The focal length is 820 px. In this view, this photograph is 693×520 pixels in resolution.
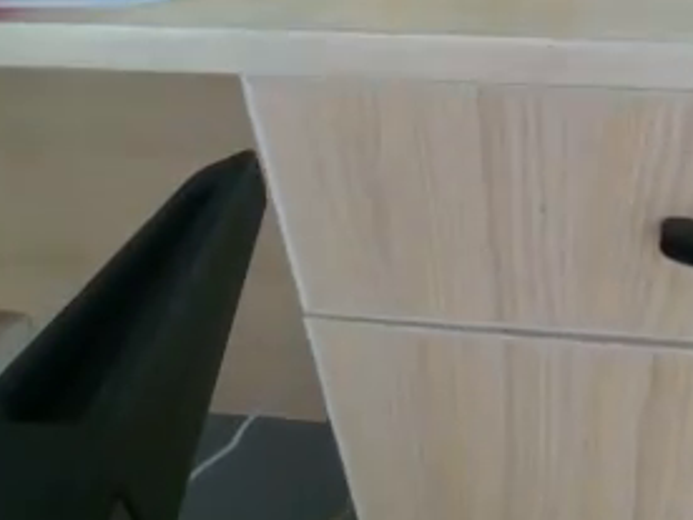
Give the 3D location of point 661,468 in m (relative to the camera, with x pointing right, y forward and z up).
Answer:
(0.169, 0.430, -0.114)

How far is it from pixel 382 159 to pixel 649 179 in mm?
103

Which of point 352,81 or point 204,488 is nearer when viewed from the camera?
point 352,81

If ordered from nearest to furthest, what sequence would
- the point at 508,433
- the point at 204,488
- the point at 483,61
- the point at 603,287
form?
the point at 483,61, the point at 603,287, the point at 508,433, the point at 204,488

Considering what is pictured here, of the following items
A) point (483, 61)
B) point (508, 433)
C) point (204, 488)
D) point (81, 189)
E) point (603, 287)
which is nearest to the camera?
point (483, 61)

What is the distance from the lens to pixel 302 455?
125.3 cm

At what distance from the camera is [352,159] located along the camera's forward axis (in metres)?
0.326

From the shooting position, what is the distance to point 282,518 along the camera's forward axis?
1211 mm

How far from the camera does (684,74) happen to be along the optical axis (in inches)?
10.18

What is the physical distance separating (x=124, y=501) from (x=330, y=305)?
309mm

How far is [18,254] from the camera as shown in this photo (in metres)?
1.223

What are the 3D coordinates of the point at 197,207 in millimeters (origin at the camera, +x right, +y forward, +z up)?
(-19, 115, 7)

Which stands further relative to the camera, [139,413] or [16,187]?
[16,187]

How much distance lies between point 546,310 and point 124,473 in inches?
11.74

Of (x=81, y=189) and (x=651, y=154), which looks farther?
(x=81, y=189)

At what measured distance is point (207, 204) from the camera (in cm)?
11.5

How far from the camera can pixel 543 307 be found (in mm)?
361

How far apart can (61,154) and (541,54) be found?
0.876m

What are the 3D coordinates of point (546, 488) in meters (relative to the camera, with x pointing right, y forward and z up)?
(0.113, 0.464, -0.130)

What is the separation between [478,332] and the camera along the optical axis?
1.260 ft

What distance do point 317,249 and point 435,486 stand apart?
0.621 ft

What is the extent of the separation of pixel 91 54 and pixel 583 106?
17.6cm

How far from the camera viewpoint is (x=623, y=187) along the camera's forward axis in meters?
0.303
